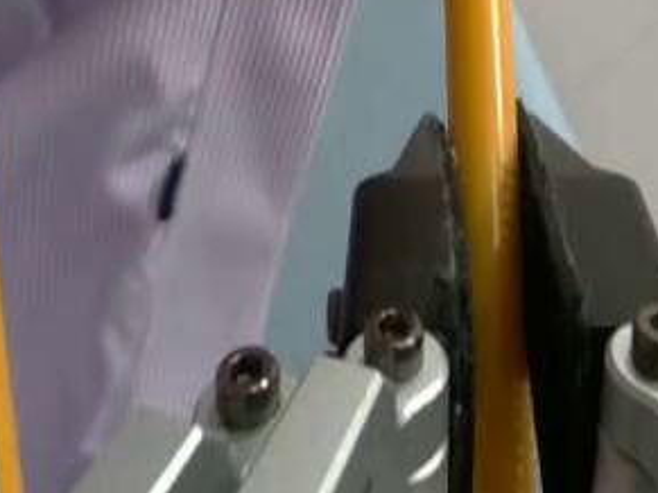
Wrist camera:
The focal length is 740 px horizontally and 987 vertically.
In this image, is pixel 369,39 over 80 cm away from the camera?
no
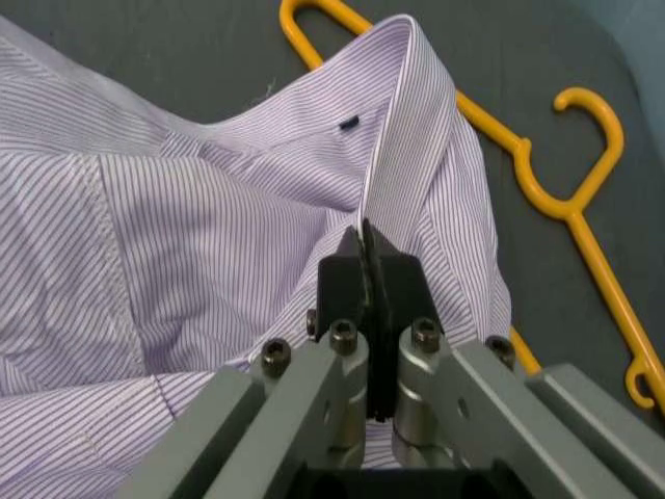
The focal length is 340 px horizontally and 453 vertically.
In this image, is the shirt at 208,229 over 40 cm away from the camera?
no
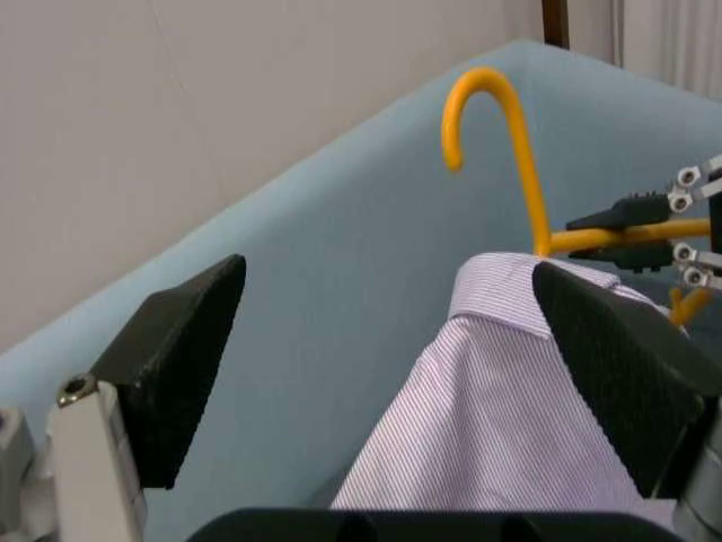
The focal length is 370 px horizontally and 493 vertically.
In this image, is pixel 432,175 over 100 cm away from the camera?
no
